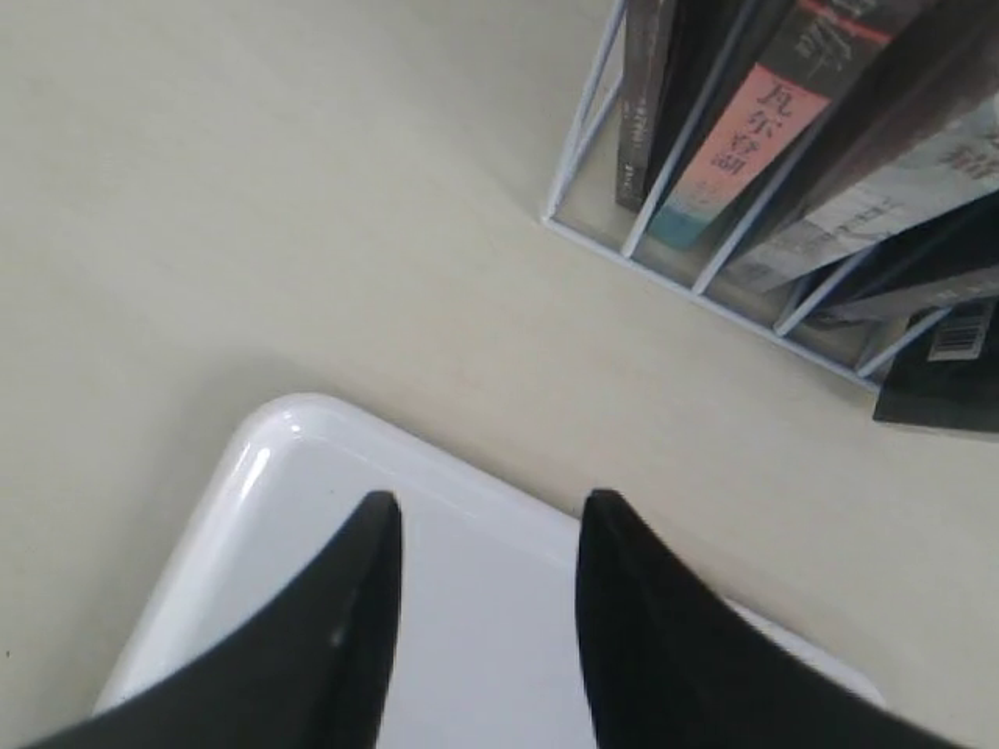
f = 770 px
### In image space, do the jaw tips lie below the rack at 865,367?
yes

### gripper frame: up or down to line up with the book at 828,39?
up

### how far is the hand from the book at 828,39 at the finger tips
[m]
0.106 m

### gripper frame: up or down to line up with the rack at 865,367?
down

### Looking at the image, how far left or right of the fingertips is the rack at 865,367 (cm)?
right: 13.7 cm

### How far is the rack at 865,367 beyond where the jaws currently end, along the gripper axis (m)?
0.159 m

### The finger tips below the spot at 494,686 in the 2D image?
no

